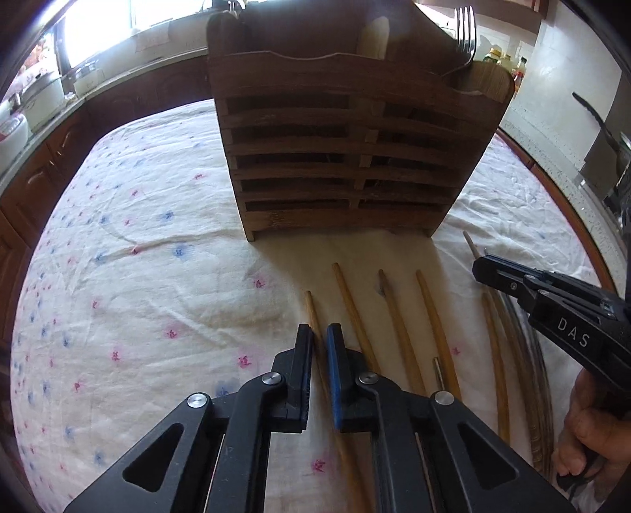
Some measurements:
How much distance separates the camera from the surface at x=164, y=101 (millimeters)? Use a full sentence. The range from the camera to the surface at x=164, y=101 is 736 mm.
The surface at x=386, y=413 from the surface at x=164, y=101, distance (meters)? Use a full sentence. The surface at x=386, y=413 and the surface at x=164, y=101 are 1.289 m apart.
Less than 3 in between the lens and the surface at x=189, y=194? no
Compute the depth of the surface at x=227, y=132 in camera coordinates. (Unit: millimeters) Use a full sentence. The distance between the lens and the surface at x=227, y=132 is 91 mm.
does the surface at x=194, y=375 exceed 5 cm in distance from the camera yes
